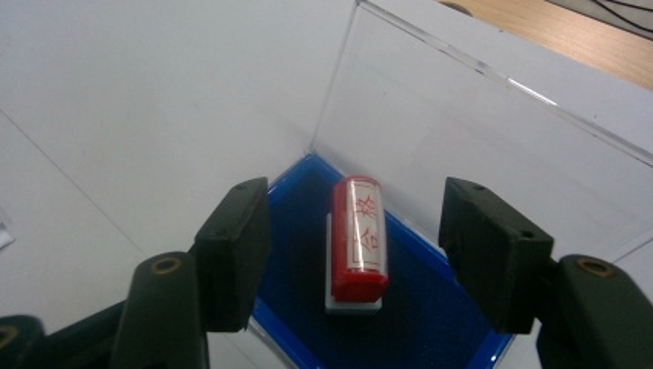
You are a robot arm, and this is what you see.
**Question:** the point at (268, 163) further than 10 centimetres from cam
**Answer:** yes

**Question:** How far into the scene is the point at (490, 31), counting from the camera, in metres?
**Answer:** roughly 0.26 metres

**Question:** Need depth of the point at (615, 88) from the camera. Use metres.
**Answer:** roughly 0.24 metres

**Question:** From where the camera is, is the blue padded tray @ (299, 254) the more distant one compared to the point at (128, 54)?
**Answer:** no

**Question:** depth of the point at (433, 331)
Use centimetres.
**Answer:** roughly 15 centimetres

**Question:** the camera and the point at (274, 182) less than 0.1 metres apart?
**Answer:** no

